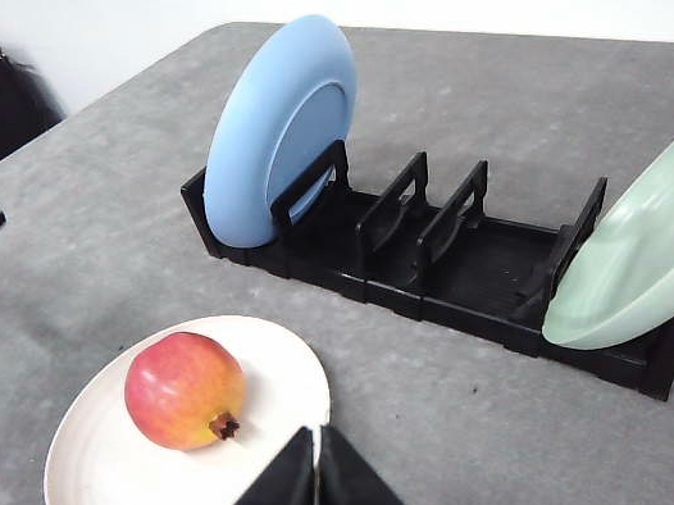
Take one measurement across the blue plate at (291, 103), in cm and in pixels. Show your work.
Real size ≈ 17.9 cm
Edge pixels: (209, 223), (342, 36)
Apparent size = √((342 − 209)² + (223 − 36)²) = 229 px
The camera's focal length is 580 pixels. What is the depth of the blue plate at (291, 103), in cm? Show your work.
Depth = focal length × real size / apparent size = 580 × 17.9 / 229 = 45.3 cm
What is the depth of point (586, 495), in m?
0.331
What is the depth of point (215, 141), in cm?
41.4
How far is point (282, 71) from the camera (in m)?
0.407
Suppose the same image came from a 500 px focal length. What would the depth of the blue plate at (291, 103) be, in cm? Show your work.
Depth = focal length × real size / apparent size = 500 × 17.9 / 229 = 39.1 cm
